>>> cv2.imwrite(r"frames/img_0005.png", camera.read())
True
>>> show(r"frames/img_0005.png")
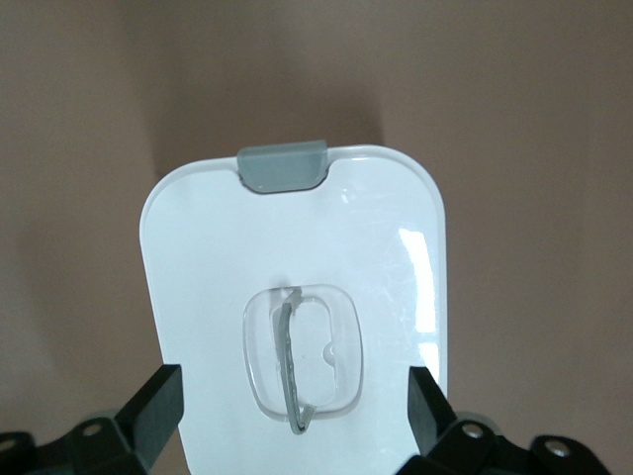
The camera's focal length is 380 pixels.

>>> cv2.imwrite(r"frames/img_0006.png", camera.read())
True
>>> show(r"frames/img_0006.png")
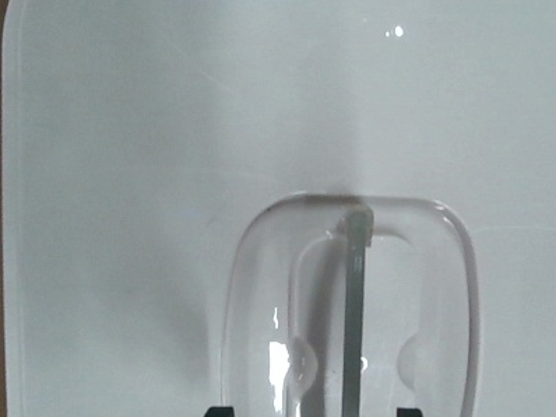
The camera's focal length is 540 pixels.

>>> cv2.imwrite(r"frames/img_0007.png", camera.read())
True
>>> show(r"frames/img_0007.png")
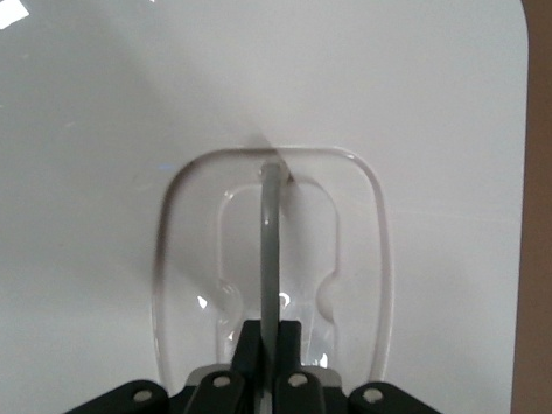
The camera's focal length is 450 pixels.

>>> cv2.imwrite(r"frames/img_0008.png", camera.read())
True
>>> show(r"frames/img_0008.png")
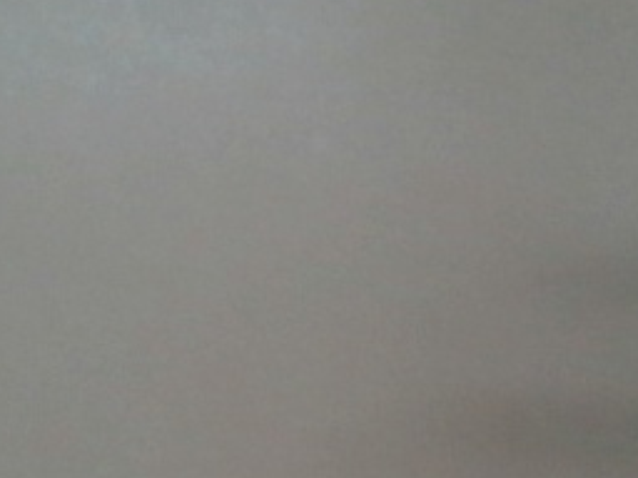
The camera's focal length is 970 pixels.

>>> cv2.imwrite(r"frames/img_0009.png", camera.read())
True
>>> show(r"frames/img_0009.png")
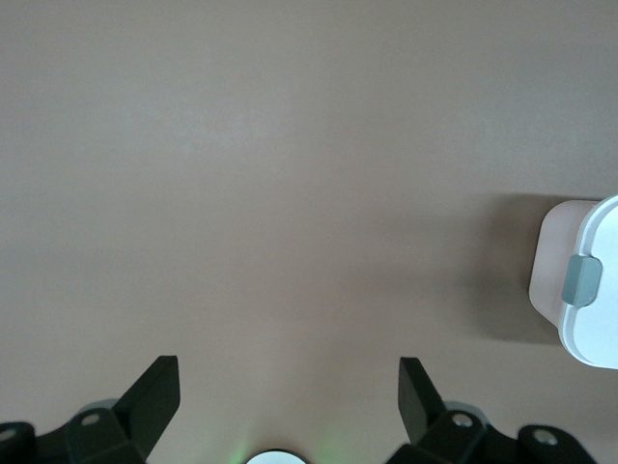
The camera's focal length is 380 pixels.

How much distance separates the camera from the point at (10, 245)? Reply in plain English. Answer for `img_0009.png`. 65.7 cm from the camera.
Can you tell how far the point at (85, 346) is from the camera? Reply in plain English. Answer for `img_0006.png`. 18.9 cm.
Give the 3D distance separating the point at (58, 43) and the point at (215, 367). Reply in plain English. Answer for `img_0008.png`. I get 22.5 cm.
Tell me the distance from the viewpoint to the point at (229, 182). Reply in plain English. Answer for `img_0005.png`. Its depth is about 28.0 cm.
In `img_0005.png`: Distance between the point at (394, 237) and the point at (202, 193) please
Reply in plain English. Around 14.7 cm.
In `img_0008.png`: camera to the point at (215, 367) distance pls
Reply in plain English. It's 62.9 cm away.
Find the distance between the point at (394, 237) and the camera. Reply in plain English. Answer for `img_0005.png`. Roughly 29.2 cm from the viewpoint.
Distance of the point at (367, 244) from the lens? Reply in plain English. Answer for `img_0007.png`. Estimated at 21.5 cm.
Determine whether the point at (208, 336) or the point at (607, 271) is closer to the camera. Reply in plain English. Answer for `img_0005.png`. Going with the point at (208, 336).
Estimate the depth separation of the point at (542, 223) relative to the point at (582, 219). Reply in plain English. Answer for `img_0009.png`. 13.1 cm farther.
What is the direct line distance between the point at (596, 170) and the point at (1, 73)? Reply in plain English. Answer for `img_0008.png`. Roughly 37.4 cm.
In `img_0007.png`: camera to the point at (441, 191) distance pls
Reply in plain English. About 21.4 cm from the camera.
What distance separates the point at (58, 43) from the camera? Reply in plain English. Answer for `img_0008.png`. 61.7 cm, roughly.
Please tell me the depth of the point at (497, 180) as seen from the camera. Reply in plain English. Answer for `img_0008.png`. Its depth is about 59.8 cm.
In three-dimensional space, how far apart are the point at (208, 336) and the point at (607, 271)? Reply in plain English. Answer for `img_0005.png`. approx 47.2 cm
